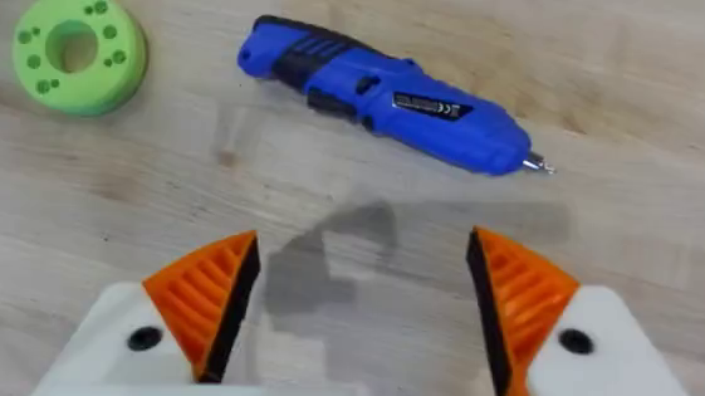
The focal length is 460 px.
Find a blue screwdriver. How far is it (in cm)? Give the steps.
Pixel: (380, 106)
Edges: (385, 136), (414, 63)
Span in pixels = sqrt((414 - 385)**2 + (136 - 63)**2) = 79 px
Physical span ~ 5.2 cm
Distance from the camera = focal length * physical span / span in pixels = 460 * 5.2 / 79 = 30.3 cm
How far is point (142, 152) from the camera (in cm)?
34.1
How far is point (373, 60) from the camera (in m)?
0.303
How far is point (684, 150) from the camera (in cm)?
33.4
